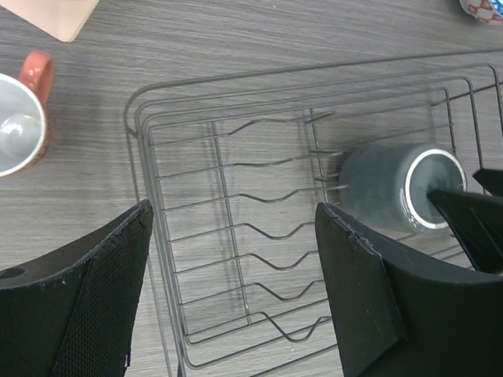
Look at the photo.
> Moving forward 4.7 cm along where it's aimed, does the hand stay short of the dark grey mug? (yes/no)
yes
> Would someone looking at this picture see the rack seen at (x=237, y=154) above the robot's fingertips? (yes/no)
Yes.
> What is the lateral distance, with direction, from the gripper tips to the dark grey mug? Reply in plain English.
The sideways correction needed to align the end effector with the dark grey mug is 13.2 cm right.
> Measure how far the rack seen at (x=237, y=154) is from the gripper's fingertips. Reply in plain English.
Distance from the fingertips to the rack: 21.5 cm.
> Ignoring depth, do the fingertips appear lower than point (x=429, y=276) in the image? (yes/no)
No.
